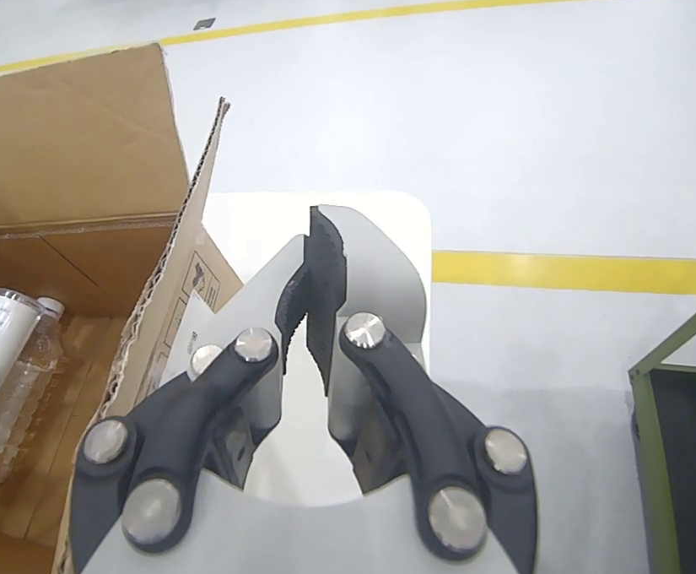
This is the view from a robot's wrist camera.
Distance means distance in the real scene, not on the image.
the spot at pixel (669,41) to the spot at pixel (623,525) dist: 169cm
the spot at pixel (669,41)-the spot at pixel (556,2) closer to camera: the spot at pixel (669,41)
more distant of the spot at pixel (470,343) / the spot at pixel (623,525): the spot at pixel (470,343)
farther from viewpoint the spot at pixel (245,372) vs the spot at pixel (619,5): the spot at pixel (619,5)
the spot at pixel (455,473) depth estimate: 7cm
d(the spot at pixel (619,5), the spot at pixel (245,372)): 230cm
